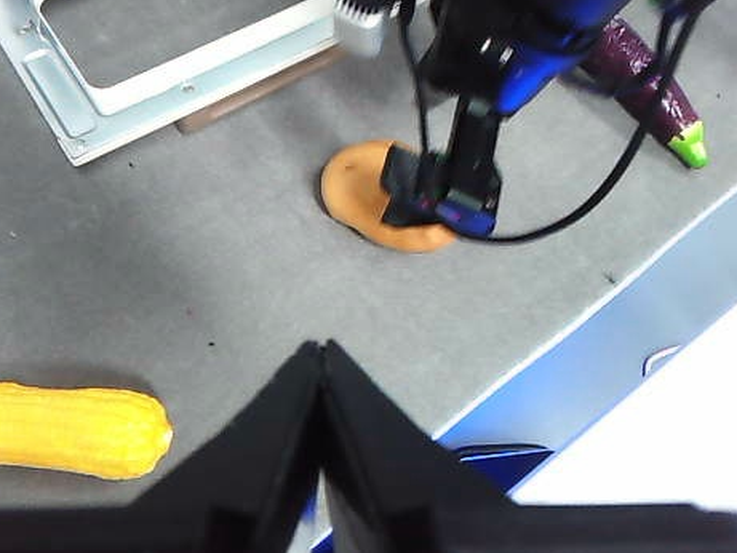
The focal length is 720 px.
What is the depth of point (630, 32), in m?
0.539
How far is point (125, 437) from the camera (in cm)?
37.9
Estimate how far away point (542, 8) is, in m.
0.294
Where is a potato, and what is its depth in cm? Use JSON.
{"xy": [370, 190], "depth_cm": 46.6}
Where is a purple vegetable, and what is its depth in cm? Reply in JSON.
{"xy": [643, 91], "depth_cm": 53.6}
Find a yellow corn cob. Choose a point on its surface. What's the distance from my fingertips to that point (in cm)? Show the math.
Where the fingertips would meet: pixel (324, 392), depth ≈ 12.3 cm
Yellow corn cob: pixel (43, 430), depth ≈ 37.8 cm
Forward = object depth - fingertip depth = 37.8 - 12.3 = 25.5 cm
Right of the fingertips ≈ -14.3 cm
Down from the fingertips ≈ 8.1 cm
Distance = √(forward² + right² + down²) = √(25.5² + (-14.3)² + 8.1²) = 30.3 cm
